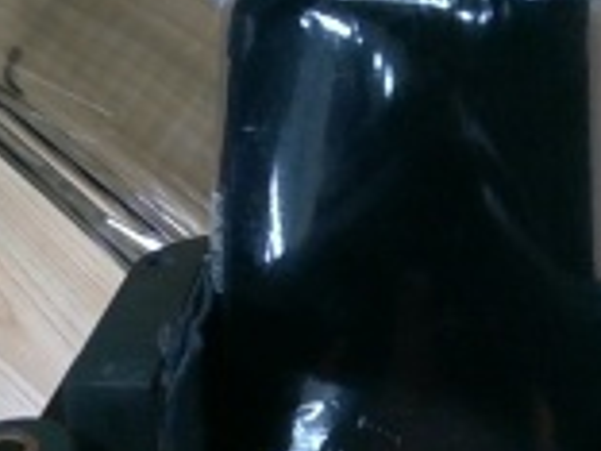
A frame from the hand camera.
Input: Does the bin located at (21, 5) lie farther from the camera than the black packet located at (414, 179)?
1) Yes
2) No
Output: 1) Yes
